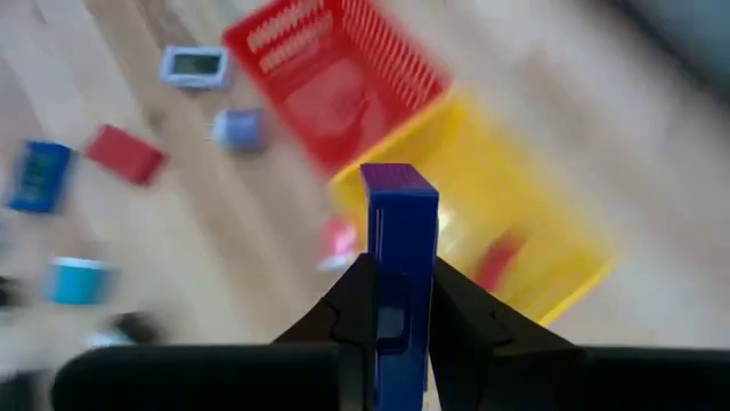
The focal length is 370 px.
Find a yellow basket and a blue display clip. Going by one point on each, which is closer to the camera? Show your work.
Yellow basket: pixel (485, 172), depth ≈ 29.9 cm
Blue display clip: pixel (404, 198), depth ≈ 8.4 cm
Depths: 8.4 < 29.9
Closer to the camera: blue display clip
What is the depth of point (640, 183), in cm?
29.4
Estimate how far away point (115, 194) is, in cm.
32.5
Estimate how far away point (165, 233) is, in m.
0.313
